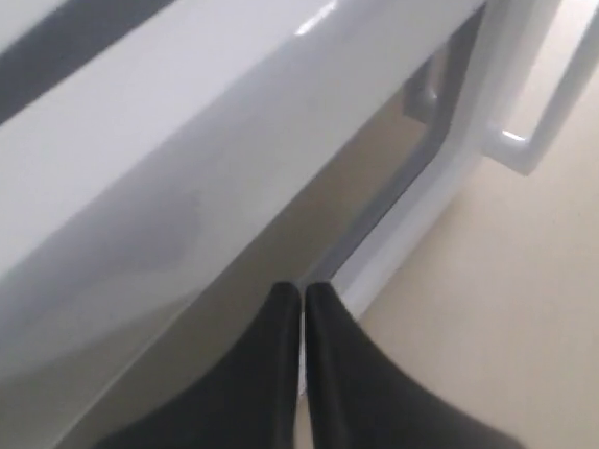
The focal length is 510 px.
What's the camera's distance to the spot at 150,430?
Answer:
Roughly 2.4 in from the viewpoint.
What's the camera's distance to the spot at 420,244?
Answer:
Roughly 13.9 in from the viewpoint.
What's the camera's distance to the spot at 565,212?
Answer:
Roughly 14.0 in from the viewpoint.
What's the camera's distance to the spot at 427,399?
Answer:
Roughly 2.7 in from the viewpoint.
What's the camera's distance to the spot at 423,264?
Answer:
Roughly 13.6 in from the viewpoint.
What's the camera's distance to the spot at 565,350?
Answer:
Roughly 12.2 in from the viewpoint.
